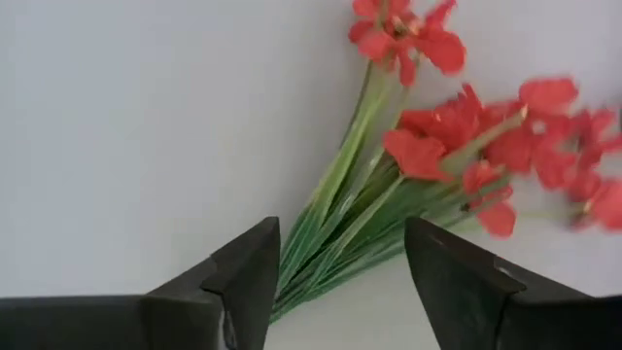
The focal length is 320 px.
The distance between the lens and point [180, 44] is 0.173 m.
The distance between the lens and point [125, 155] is 0.167 m.
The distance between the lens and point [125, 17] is 0.172 m.
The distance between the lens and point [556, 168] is 0.155 m.
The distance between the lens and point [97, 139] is 0.167 m.
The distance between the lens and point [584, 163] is 0.171 m.
